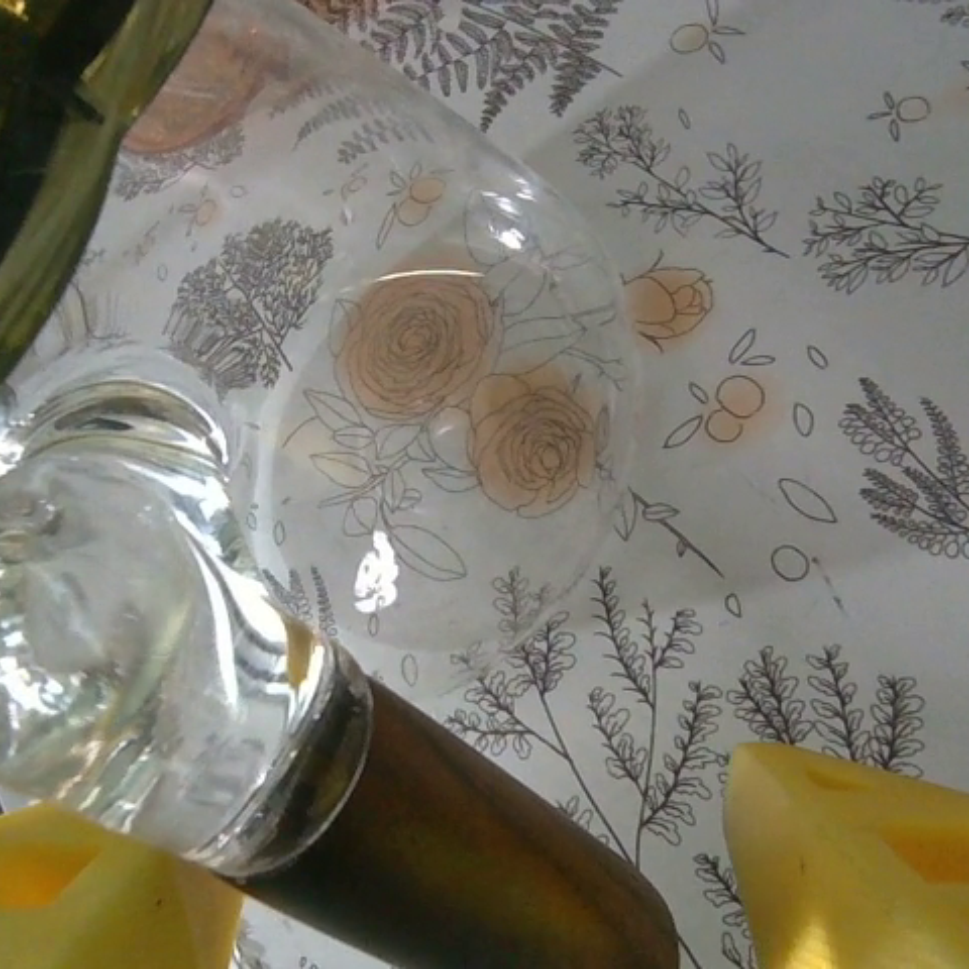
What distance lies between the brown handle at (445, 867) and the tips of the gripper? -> Roughly 2cm.
